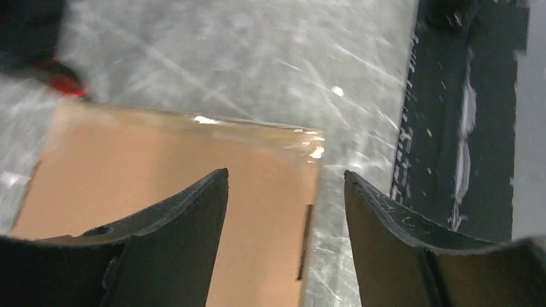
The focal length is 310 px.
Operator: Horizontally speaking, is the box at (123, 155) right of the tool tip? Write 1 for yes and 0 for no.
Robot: 0
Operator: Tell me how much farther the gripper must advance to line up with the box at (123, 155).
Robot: 8.0 cm
